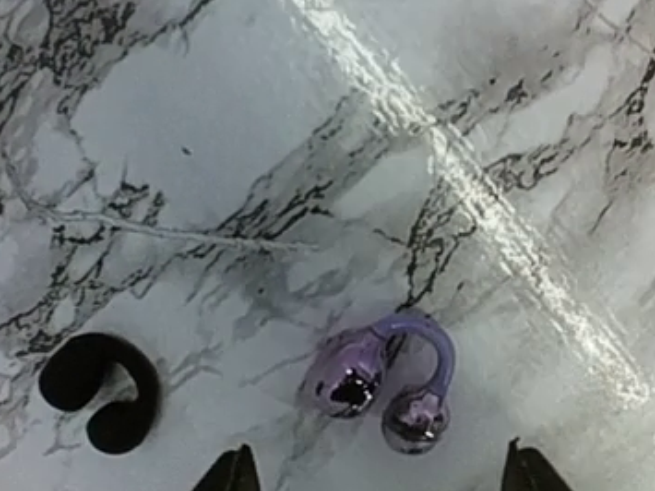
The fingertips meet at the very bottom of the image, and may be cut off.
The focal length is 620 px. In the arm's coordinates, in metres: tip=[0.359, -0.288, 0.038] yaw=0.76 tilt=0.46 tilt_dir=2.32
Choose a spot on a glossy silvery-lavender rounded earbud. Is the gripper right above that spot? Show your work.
Glossy silvery-lavender rounded earbud: at (345, 379)
Spot straight below the gripper: (380, 425)
Gap right in the picture ≈ -0.007 m
Gap up in the picture ≈ 0.012 m
Picture right, in the arm's axes = (cos(yaw), sin(yaw)) = (cos(0.76), sin(0.76)) = (0.725, 0.689)
Picture up, in the arm's axes = (-sin(yaw), cos(yaw)) = (-0.689, 0.725)
Move = gap right * picture right + gap up * picture up = -0.007 * (0.725, 0.689) + 0.012 * (-0.689, 0.725) = (-0.013, 0.004) m
Goal = tip + move = (0.359, -0.288) + (-0.013, 0.004) = (0.346, -0.284) m
Distance to move = sqrt((-0.013)^2 + 0.004^2) = 0.014 m
Lined up (within 0.02 m)? 0.014 < 0.02, so yes
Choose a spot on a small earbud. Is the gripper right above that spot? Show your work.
Small earbud: at (74, 375)
Spot straight below the gripper: (380, 425)
Gap right in the picture ≈ -0.064 m
Gap up in the picture ≈ 0.008 m
Picture right, in the arm's axes = (cos(yaw), sin(yaw)) = (cos(0.76), sin(0.76)) = (0.725, 0.689)
Picture up, in the arm's axes = (-sin(yaw), cos(yaw)) = (-0.689, 0.725)
Move = gap right * picture right + gap up * picture up = -0.064 * (0.725, 0.689) + 0.008 * (-0.689, 0.725) = (-0.052, -0.038) m
Goal = tip + move = (0.359, -0.288) + (-0.052, -0.038) = (0.307, -0.326) m
Distance to move = sqrt((-0.052)^2 + (-0.038)^2) = 0.064 m
Lined up (within 0.02 m)? 0.064 >= 0.02, so no
